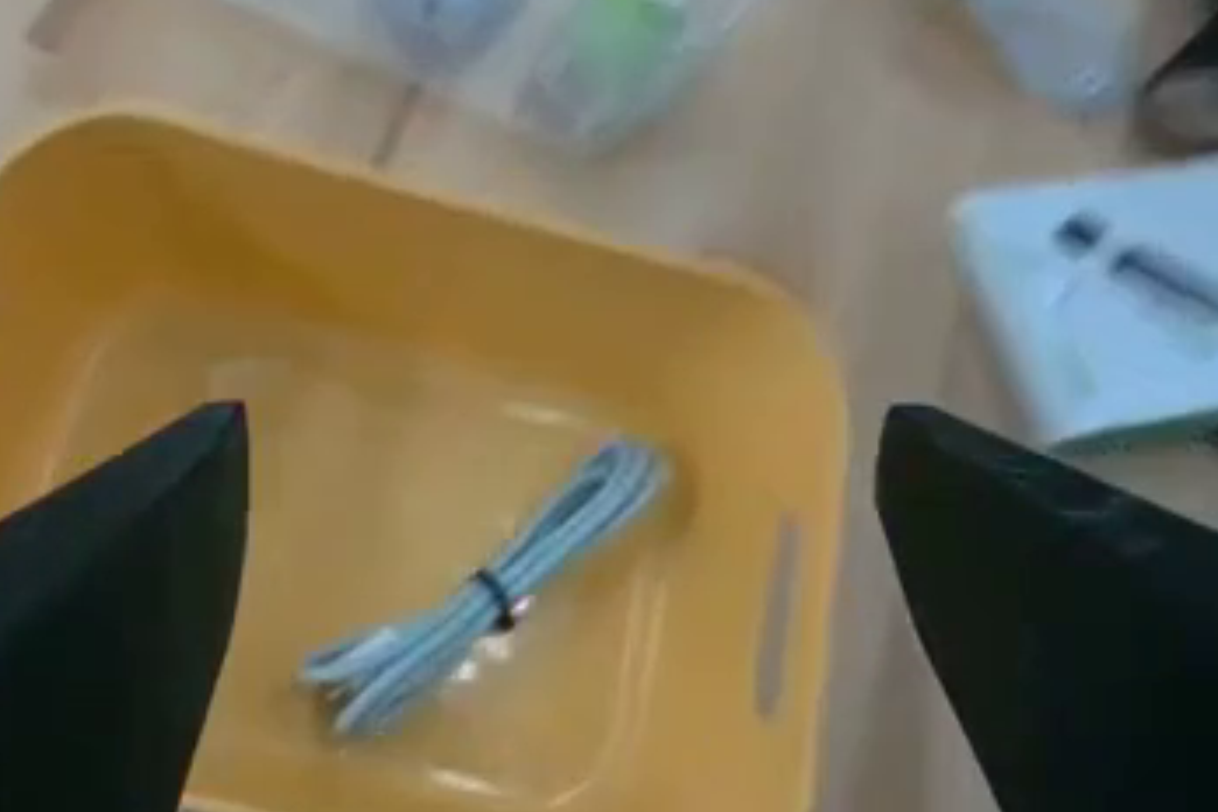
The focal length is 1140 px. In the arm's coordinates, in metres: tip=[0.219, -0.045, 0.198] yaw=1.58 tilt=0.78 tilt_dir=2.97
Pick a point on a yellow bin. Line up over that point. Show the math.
Yellow bin: pixel (40, 316)
Where the gripper would land: (370, 645)
Offset right in the image: about -0.089 m
Offset up in the image: about 0.076 m
Image right, in the arm's axes = (cos(yaw), sin(yaw)) = (cos(1.58), sin(1.58)) = (-0.009, 1.000)
Image up, in the arm's axes = (-sin(yaw), cos(yaw)) = (-1.000, -0.009)
Move = offset right * image right + offset up * image up = -0.089 * (-0.009, 1.000) + 0.076 * (-1.000, -0.009) = (-0.075, -0.090) m
New position = tip + move = (0.219, -0.045) + (-0.075, -0.090) = (0.144, -0.135) m
Length of the move = sqrt((-0.075)^2 + (-0.090)^2) = 0.117 m
Already lined up (within 0.02 m)? 0.117 >= 0.02, so no
